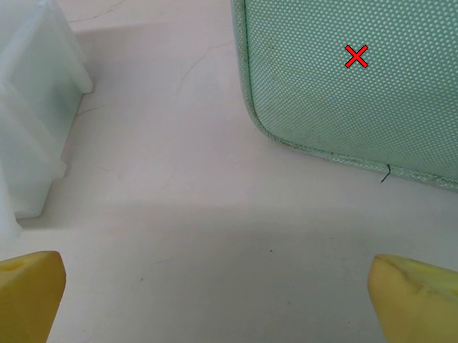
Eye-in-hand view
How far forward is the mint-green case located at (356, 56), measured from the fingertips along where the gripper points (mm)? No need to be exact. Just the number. 69
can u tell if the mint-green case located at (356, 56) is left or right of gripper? right
